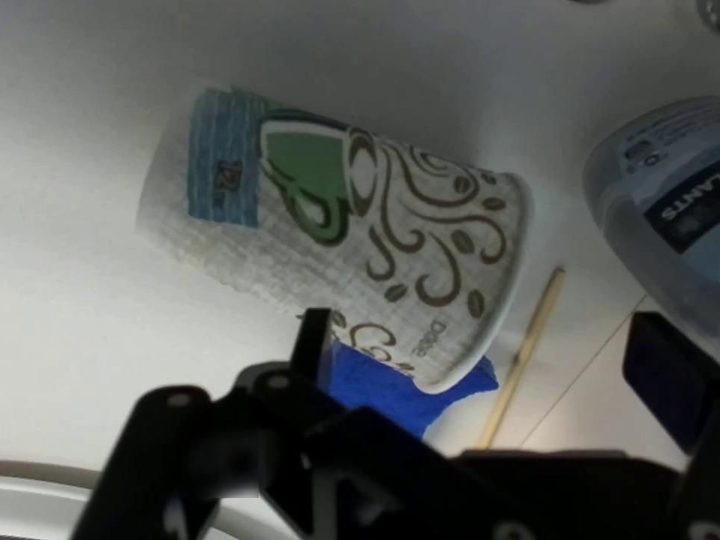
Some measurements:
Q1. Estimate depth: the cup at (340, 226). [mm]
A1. about 163 mm

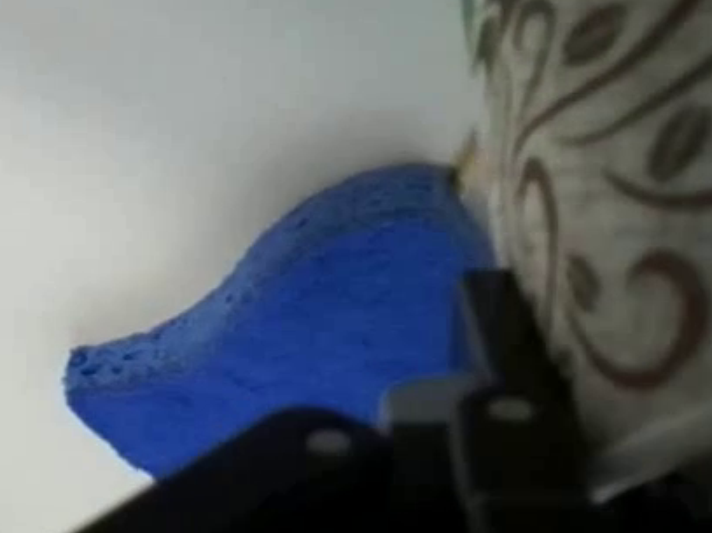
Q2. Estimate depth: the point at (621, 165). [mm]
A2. about 131 mm

